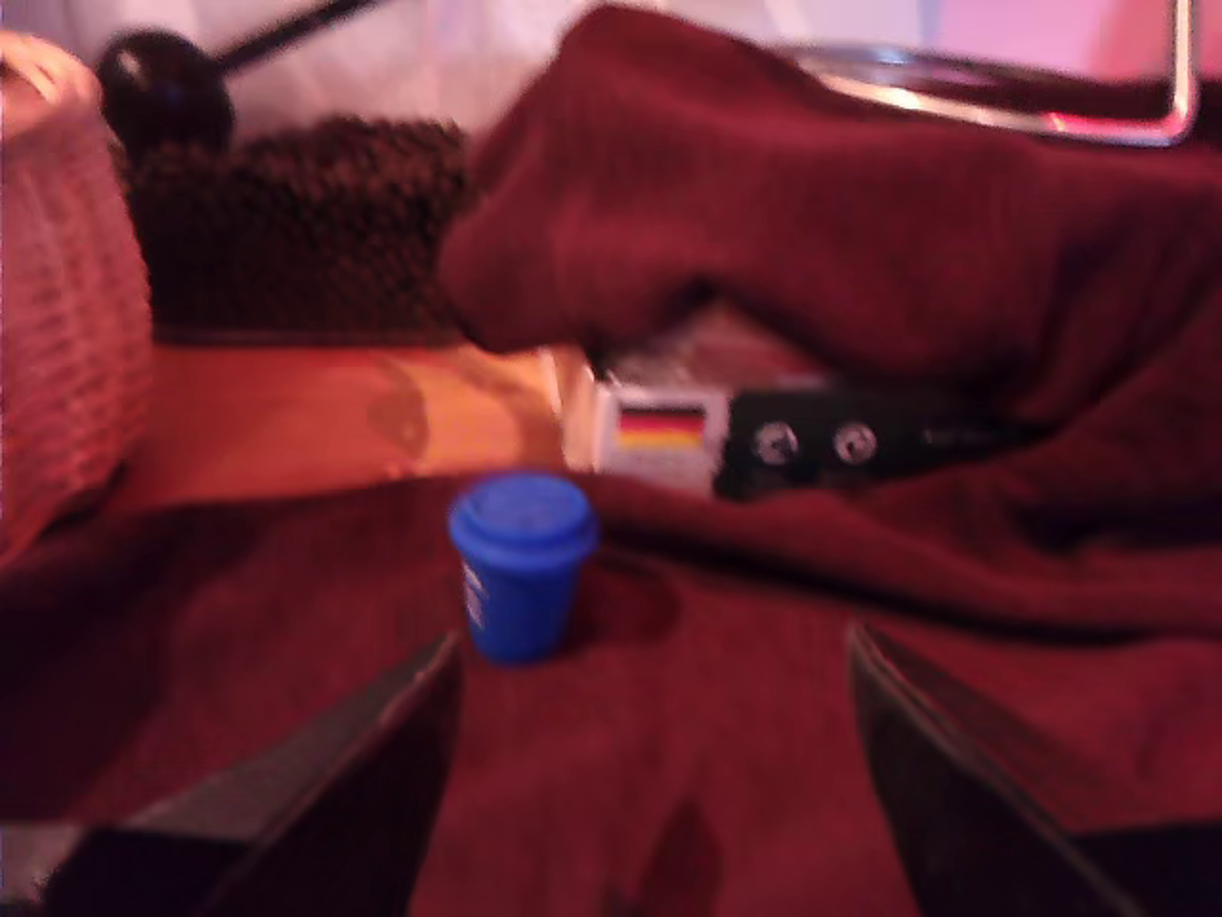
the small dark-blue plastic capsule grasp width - 1.2 inches
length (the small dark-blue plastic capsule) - 1.8 inches
